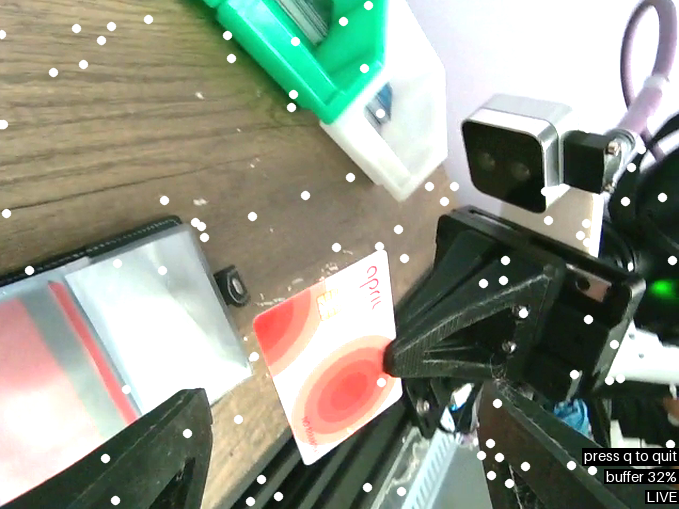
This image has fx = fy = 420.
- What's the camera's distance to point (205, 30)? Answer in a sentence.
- It's roughly 30.5cm from the lens.
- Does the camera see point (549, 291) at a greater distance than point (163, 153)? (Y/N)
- N
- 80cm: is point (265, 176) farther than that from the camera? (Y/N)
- N
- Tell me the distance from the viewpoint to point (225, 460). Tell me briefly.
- About 23.4cm.
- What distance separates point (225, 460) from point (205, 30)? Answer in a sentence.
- I get 29.1cm.
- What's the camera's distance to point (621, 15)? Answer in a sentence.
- I'd say 54.1cm.
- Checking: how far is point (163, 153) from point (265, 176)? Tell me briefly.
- ~8.3cm
